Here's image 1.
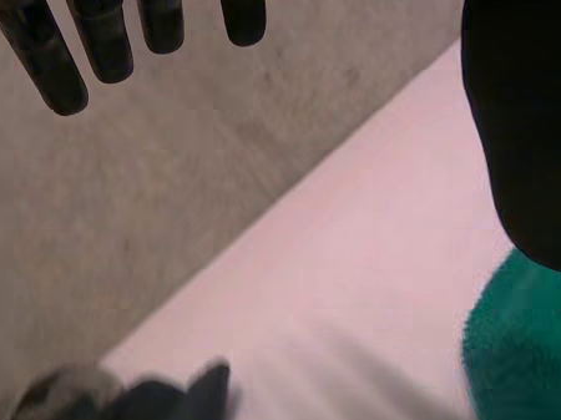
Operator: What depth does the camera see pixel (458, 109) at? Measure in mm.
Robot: 577 millimeters
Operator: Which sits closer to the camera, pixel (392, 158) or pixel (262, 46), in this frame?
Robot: pixel (392, 158)
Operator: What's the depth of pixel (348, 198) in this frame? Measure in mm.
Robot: 573 millimeters
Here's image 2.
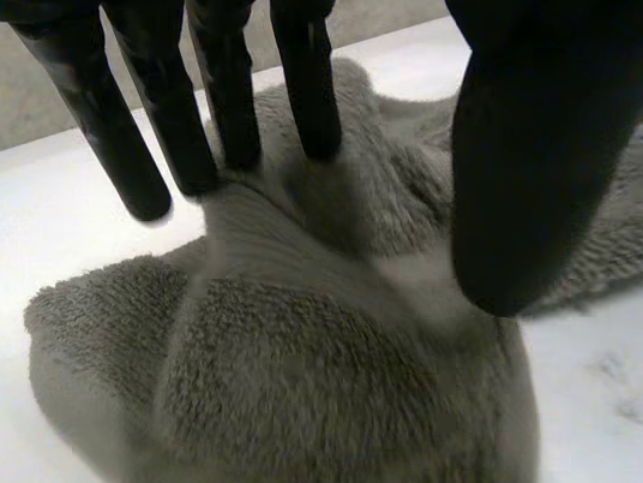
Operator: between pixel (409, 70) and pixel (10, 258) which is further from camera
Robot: pixel (409, 70)
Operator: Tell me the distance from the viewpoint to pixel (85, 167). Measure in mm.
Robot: 423 millimeters
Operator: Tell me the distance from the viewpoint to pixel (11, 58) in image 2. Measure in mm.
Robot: 590 millimeters
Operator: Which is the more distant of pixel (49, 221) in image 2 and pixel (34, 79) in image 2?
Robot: pixel (34, 79) in image 2
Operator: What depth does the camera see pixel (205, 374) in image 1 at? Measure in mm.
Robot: 388 millimeters
